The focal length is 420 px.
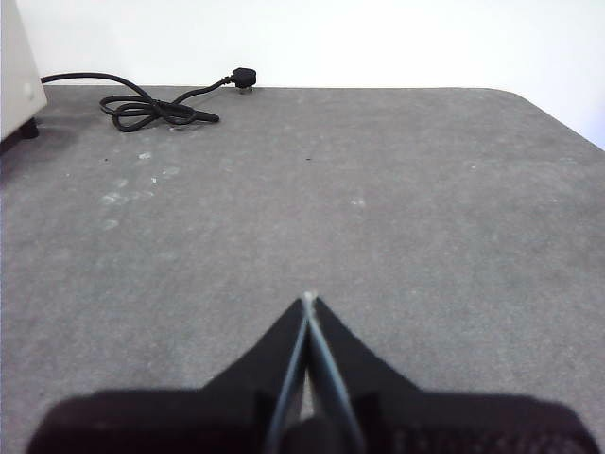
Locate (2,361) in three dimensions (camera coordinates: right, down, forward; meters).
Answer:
(-0.179, 0.079, 0.248)

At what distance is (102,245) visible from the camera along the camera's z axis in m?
0.344

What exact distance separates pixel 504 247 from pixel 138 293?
0.290m

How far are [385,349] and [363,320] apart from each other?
2.7cm

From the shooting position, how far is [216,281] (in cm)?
31.2

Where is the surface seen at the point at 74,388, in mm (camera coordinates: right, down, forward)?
(-130, 90, 236)

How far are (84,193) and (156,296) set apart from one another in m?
0.177

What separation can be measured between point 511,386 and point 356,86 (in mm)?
578

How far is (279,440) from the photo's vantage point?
8.0cm

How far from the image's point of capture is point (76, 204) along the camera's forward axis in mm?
392

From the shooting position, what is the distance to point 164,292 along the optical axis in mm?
301

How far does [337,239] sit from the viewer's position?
1.183ft

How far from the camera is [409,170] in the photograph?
47.2cm

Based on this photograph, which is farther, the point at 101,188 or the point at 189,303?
the point at 101,188

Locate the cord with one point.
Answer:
(156, 108)

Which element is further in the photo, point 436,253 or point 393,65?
point 393,65

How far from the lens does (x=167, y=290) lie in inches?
11.88
